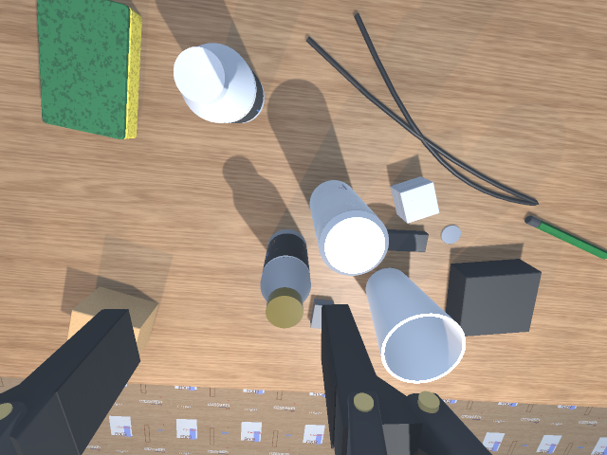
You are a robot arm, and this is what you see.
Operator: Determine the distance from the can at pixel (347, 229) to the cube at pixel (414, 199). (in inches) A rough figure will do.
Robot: 5 in
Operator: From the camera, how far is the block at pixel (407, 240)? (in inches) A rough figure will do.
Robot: 14 in
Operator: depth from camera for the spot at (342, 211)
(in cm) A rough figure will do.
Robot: 22 cm
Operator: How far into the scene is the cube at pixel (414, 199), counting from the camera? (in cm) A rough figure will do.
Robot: 32 cm
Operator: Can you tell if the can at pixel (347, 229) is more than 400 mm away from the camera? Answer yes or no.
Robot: no
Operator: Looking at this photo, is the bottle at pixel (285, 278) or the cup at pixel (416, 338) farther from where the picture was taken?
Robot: the cup
